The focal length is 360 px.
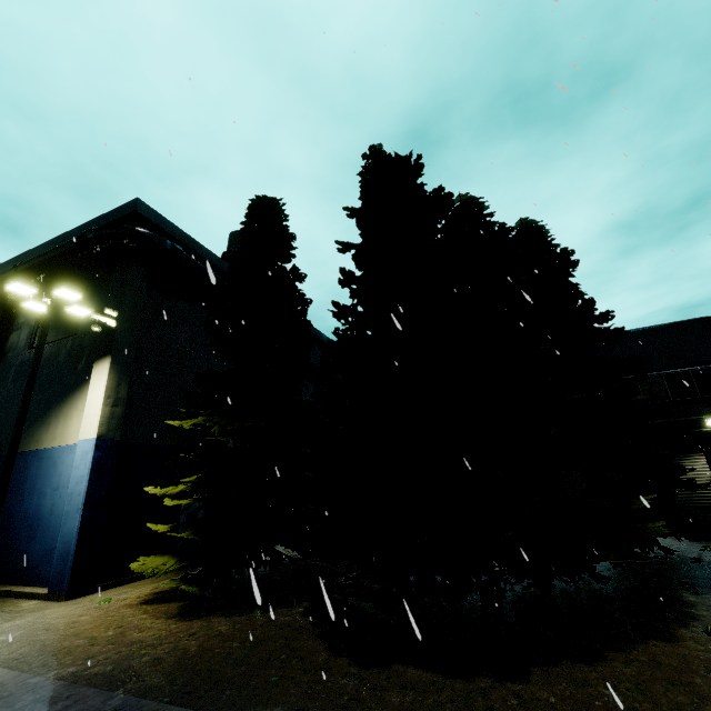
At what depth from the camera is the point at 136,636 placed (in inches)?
325

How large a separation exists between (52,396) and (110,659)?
43.3ft

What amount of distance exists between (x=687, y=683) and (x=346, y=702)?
499 centimetres

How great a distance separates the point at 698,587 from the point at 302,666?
10.2m

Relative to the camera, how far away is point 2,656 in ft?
24.9

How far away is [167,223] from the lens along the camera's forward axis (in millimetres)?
17594

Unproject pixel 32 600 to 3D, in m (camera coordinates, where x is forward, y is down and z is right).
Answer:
(12.02, 8.28, -10.91)

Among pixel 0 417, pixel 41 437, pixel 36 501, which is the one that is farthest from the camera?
pixel 0 417

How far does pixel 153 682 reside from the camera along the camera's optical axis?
6.13 meters

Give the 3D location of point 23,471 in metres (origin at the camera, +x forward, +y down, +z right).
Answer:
(15.23, 4.97, -14.21)

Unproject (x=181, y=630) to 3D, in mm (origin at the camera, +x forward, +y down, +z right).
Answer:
(8422, 6514, -4119)

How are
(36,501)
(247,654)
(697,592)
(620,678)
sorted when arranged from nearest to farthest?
(620,678), (247,654), (697,592), (36,501)

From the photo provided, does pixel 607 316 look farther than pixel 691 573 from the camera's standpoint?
Yes

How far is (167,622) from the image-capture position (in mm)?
9000

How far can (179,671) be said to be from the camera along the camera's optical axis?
6.46 m

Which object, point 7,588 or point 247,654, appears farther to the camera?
point 7,588

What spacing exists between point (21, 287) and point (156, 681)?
12.3 m

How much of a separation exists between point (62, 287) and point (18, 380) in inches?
377

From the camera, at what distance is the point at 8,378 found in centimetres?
1805

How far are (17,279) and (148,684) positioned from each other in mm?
12263

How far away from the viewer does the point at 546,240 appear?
15.3 metres

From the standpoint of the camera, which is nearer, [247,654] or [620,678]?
[620,678]

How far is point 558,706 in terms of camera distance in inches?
192
